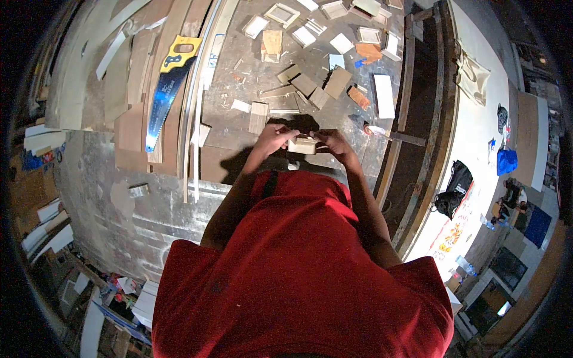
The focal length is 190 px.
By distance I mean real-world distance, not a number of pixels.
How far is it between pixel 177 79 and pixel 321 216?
0.556m

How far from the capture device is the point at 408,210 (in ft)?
3.183

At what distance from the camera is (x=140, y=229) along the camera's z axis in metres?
1.159

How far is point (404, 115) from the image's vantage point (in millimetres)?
1136

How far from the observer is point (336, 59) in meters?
0.516

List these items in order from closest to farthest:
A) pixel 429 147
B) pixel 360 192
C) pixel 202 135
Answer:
pixel 360 192 < pixel 202 135 < pixel 429 147

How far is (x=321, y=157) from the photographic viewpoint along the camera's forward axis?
627 mm

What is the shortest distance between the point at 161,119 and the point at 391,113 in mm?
785

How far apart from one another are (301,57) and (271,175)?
1.312ft

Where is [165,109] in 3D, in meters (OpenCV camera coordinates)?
(-0.387, -0.212, 0.446)

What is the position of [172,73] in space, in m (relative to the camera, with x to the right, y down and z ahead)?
(-0.359, -0.319, 0.410)

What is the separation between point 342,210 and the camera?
39.5 cm

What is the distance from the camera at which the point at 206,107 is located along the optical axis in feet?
1.725

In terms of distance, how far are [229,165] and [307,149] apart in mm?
267

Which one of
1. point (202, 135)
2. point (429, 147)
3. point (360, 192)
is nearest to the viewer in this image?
point (360, 192)

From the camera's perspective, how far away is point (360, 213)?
16.73 inches

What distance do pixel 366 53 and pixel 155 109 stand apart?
0.731 meters

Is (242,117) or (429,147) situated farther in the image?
(429,147)

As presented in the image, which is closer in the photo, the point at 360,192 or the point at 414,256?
the point at 360,192

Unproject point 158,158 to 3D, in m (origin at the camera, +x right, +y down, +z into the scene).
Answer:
(-0.429, -0.063, 0.489)

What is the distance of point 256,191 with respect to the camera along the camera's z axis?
0.414 meters

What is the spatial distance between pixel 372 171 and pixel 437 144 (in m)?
0.549
